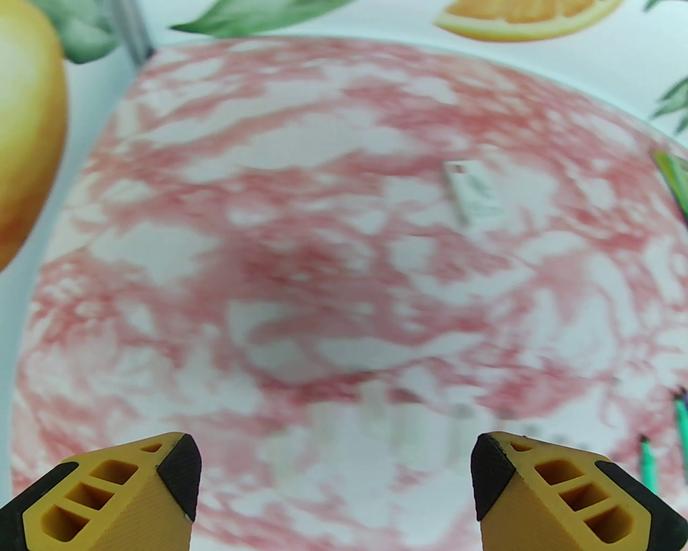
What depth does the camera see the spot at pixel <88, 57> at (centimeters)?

29.2 cm.

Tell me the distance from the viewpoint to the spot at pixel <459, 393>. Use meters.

0.207 m.

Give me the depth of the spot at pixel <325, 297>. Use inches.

9.0 in.

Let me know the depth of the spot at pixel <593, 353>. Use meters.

0.213 m.

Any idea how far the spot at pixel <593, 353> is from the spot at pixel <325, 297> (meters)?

0.204 m.

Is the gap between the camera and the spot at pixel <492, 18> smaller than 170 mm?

No.

